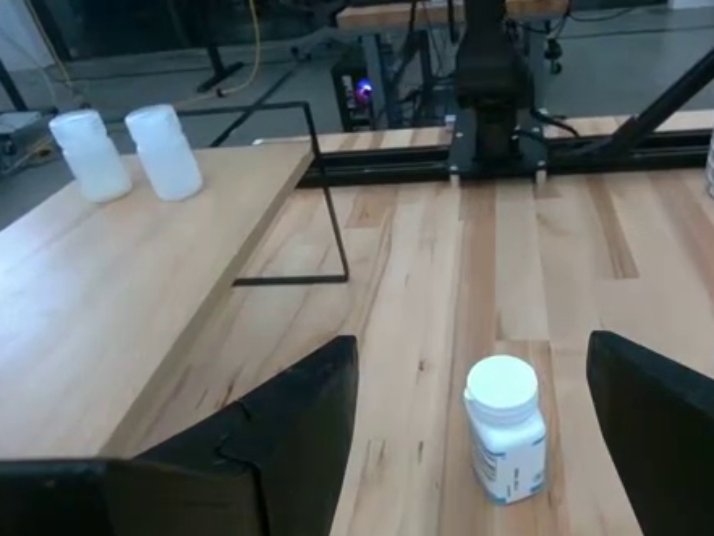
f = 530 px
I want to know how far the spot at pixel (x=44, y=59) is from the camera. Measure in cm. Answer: Approximately 439.4cm.
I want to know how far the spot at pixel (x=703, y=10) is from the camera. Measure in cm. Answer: Approximately 418.3cm.
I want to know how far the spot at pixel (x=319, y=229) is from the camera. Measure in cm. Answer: Approximately 63.1cm.
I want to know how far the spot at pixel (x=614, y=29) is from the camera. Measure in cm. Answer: Approximately 404.9cm.
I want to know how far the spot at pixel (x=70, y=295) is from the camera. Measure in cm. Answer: Approximately 31.5cm.
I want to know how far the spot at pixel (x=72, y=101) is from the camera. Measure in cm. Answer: Approximately 440.0cm.
